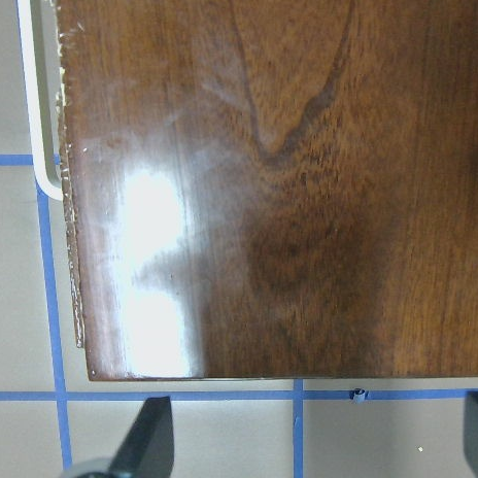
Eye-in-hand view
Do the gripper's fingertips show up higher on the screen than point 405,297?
no
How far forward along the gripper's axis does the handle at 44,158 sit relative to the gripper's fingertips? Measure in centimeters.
13.6 centimeters
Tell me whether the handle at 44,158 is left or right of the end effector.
left
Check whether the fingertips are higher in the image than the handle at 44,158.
no
